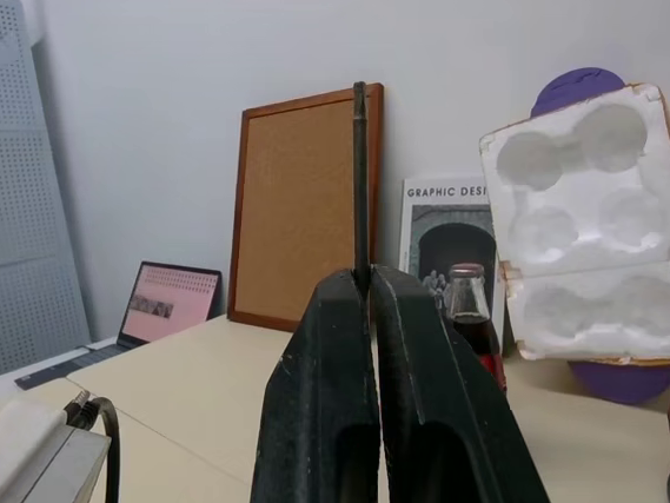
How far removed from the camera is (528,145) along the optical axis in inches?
20.26

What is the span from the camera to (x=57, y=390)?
625mm

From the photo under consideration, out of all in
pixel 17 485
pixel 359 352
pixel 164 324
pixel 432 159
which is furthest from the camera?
pixel 164 324

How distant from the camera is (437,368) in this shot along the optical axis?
66 mm

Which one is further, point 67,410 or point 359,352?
point 67,410

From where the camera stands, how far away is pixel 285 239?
79.3 cm

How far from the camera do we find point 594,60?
54.7cm

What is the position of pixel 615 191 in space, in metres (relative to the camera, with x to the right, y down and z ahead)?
(0.285, -0.061, 0.477)

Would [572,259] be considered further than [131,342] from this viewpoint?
No

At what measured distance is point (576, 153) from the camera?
0.50m

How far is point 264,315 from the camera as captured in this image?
2.664 feet

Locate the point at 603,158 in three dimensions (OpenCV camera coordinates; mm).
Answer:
(277, -96, 484)

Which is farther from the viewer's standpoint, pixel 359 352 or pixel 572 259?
pixel 572 259

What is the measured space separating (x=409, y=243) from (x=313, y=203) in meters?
0.18

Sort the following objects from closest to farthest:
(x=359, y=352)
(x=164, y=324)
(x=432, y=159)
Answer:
(x=359, y=352)
(x=432, y=159)
(x=164, y=324)

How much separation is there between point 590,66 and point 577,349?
330mm

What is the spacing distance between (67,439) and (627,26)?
64.6 cm

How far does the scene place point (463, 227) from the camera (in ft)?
2.09

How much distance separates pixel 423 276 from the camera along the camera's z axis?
673mm

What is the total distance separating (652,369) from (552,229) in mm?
168

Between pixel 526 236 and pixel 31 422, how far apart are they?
1.652 feet

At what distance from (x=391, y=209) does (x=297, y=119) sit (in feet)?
0.75

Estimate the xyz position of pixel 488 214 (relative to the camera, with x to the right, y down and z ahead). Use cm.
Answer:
(20.1, -4.8, 61.4)
